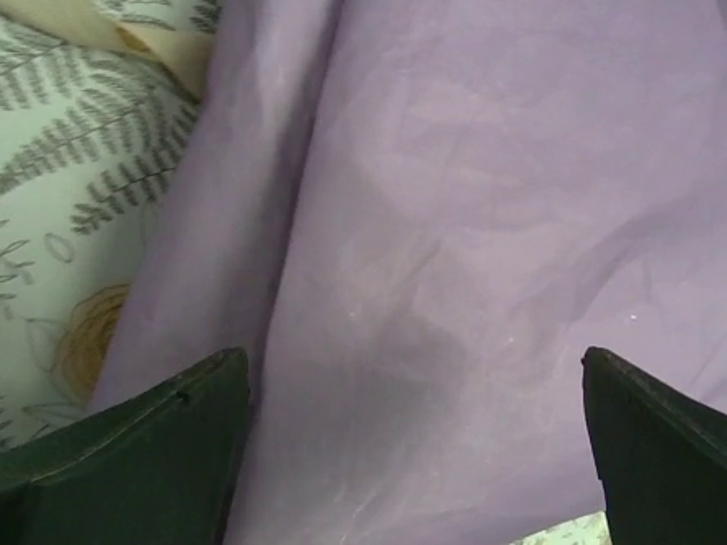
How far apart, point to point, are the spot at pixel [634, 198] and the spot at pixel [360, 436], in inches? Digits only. 4.6
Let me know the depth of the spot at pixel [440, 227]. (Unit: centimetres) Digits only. 17.3
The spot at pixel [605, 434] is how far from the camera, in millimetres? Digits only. 127
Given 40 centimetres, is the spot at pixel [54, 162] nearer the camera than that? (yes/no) Yes
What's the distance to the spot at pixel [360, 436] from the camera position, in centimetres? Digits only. 16.3
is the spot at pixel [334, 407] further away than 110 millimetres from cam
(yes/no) Yes
